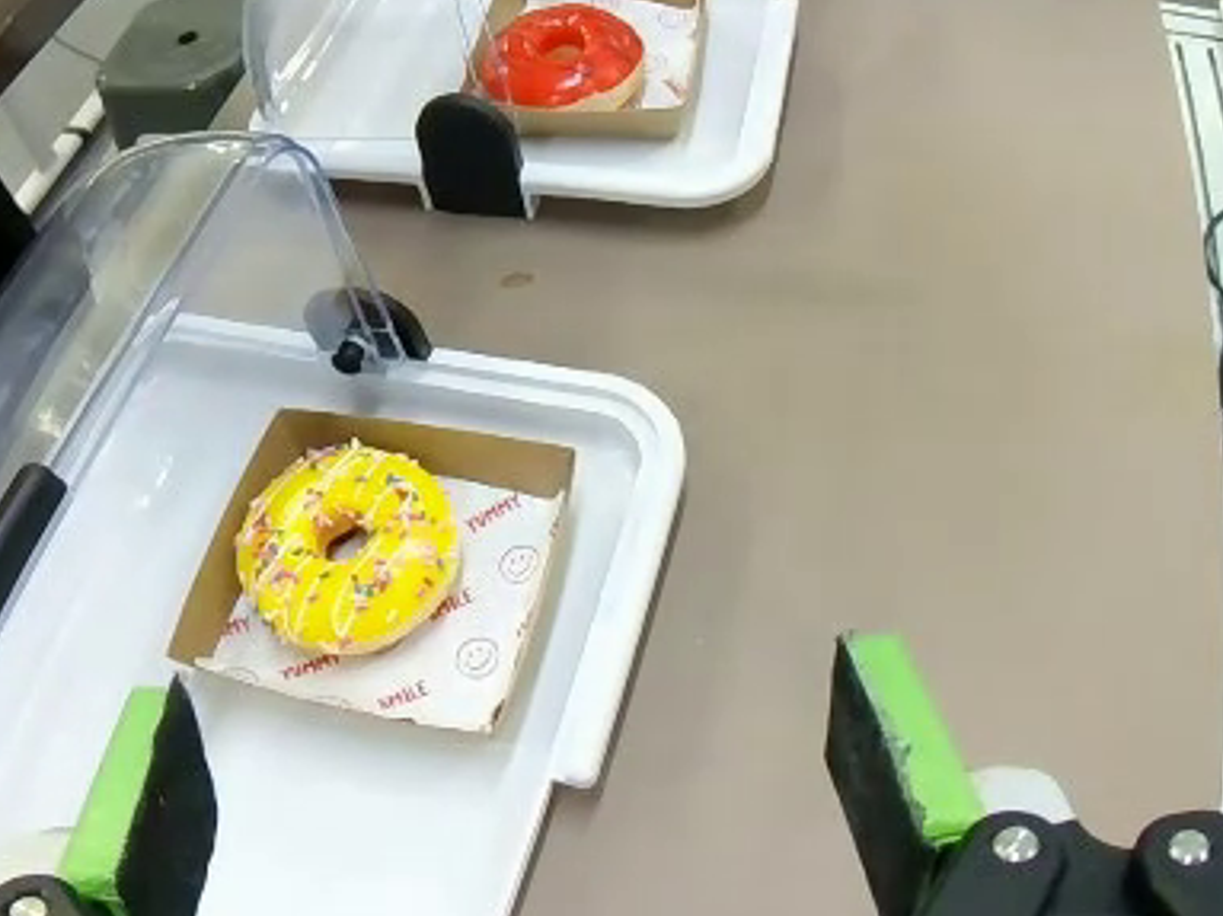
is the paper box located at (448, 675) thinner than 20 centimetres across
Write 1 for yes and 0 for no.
1
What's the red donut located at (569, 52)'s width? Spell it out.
Nine centimetres
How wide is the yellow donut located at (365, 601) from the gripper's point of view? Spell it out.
Nine centimetres
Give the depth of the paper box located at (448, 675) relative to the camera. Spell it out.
Forty-five centimetres
